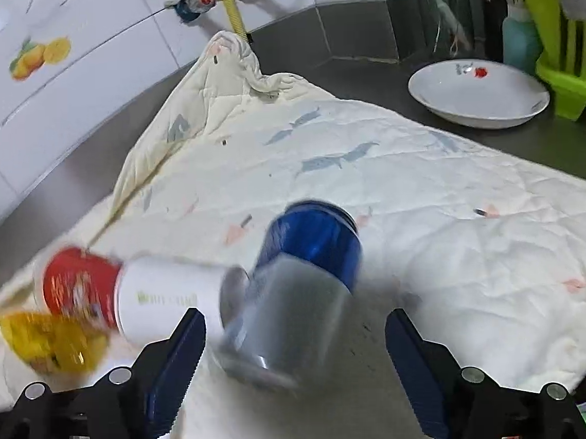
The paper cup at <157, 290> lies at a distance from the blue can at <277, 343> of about 9.6 cm.
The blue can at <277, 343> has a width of 5.5 cm.
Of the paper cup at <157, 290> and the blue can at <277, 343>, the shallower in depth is the blue can.
